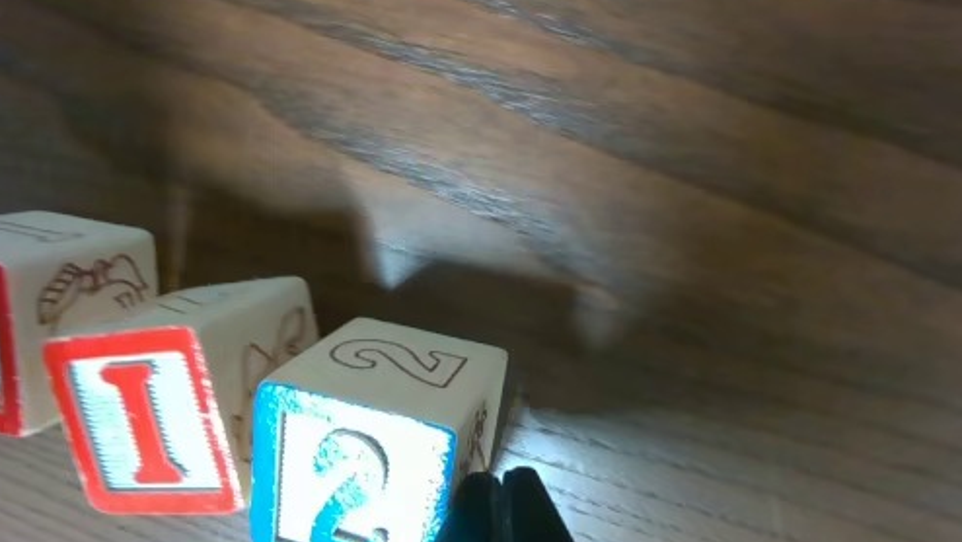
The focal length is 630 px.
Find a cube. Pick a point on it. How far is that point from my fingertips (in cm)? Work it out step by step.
Where the fingertips would meet: pixel (491, 519), depth ~ 9.5 cm
Cube: pixel (378, 404), depth ~ 8.5 cm
Ahead = object depth - fingertip depth = 8.5 - 9.5 = -1.0 cm
Right of the fingertips ~ -1.5 cm
Down from the fingertips ~ -1.9 cm
Straight-line distance = sqrt(ahead**2 + right**2 + down**2) = sqrt((-1.0)**2 + (-1.5)**2 + (-1.9)**2) = 2.6 cm
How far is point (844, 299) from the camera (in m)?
0.09
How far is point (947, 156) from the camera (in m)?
0.09
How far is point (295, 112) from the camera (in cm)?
10.9
